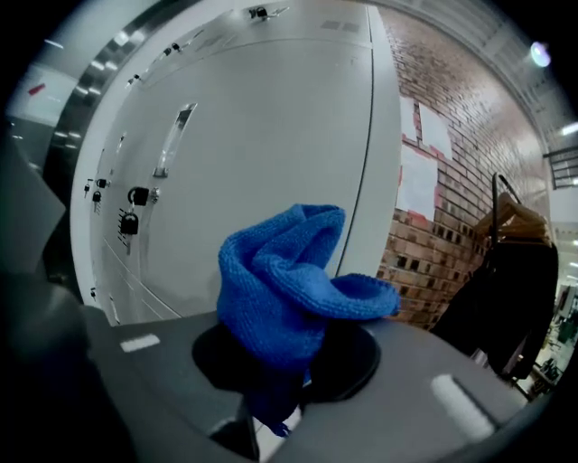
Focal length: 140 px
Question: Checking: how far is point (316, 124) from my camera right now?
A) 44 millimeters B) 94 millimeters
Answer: B)

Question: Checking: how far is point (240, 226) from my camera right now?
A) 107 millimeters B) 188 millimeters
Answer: A)

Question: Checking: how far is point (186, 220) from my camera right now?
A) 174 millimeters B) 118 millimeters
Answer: B)

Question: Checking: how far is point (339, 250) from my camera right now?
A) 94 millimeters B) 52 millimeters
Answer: A)

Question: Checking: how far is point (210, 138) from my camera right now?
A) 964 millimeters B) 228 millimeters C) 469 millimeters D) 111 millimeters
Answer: D)

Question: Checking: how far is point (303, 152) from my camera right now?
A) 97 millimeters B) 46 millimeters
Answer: A)

